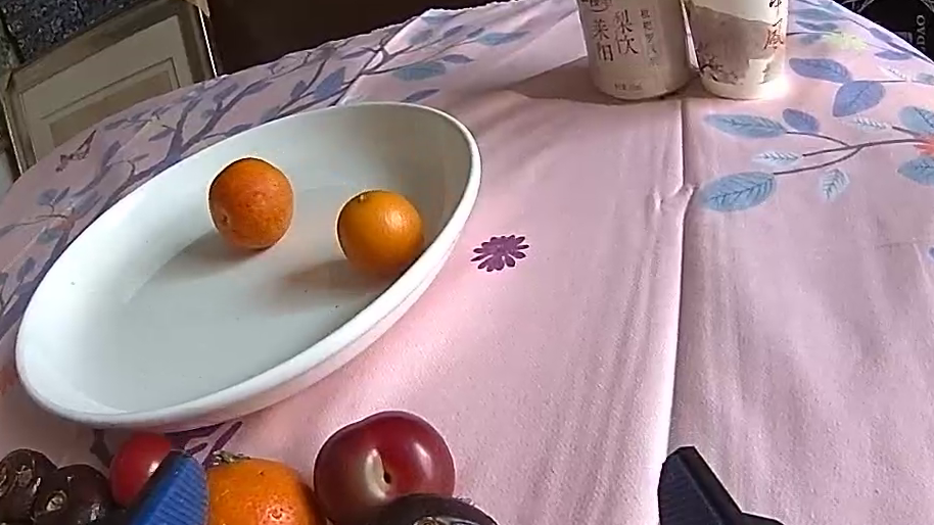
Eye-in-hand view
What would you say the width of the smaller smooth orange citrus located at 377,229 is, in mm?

37 millimetres

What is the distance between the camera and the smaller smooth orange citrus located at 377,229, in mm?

263 millimetres

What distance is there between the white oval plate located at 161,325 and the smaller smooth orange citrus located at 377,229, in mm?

131 millimetres

